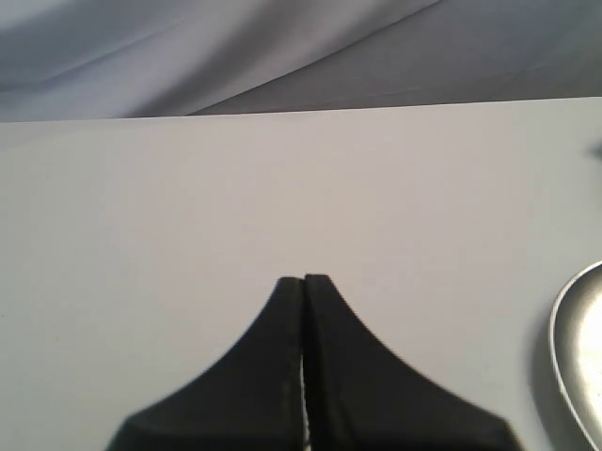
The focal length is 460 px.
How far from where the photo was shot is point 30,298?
395 mm

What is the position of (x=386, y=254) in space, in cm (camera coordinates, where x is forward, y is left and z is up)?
(40.8, -7.7, -4.4)

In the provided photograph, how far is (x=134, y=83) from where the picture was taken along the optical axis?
1.03m

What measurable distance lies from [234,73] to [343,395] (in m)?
1.08

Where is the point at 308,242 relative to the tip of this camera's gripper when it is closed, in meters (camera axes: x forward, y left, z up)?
(0.309, -0.008, -0.004)

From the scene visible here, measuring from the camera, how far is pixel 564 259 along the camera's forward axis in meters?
0.39

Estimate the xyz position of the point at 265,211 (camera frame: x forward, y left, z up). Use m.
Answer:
(0.476, 0.034, -0.008)

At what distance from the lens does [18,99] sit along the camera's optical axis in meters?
1.01

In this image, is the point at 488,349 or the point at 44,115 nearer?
the point at 488,349

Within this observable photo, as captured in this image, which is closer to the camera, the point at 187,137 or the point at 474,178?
the point at 474,178

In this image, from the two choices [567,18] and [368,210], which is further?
[567,18]

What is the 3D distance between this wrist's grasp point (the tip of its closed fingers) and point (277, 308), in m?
0.03

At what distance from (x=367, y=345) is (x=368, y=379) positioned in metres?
0.01

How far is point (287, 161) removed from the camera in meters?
0.56

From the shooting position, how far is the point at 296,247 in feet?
1.40

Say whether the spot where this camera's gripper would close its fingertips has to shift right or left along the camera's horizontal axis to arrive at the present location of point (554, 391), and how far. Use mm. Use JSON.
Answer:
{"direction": "right", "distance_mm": 156}

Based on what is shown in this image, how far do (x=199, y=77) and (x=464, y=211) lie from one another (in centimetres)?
77.0

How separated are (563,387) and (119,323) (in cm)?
30.7

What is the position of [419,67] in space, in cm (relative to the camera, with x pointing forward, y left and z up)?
(107.8, -28.0, 31.8)

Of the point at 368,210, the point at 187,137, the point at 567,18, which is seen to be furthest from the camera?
the point at 567,18

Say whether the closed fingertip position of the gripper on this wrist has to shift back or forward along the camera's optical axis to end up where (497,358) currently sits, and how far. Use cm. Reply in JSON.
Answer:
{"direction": "forward", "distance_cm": 19.2}

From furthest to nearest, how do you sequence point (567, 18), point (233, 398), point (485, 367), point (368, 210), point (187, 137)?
point (567, 18)
point (187, 137)
point (368, 210)
point (485, 367)
point (233, 398)

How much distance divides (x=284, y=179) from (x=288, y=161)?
0.147 ft

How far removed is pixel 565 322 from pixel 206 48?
89.3 centimetres

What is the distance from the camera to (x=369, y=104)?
3.688ft

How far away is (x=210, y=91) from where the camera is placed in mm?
1091

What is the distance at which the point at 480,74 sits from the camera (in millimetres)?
1089
